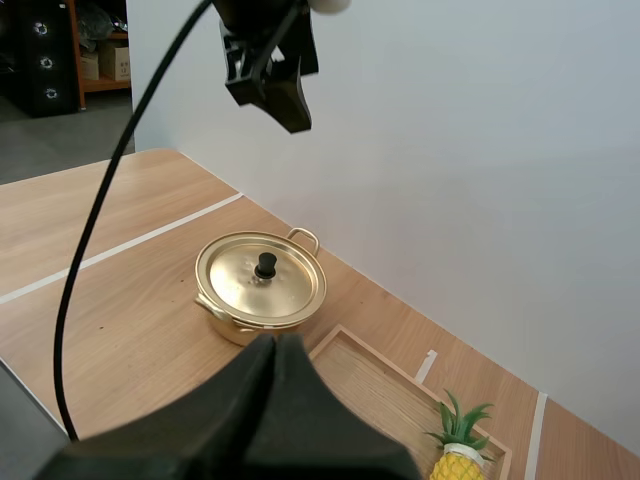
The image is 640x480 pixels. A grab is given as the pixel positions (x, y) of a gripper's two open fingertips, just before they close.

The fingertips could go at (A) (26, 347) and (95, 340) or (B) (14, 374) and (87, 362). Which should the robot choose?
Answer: A

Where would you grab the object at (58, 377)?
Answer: [[29, 344], [87, 352]]

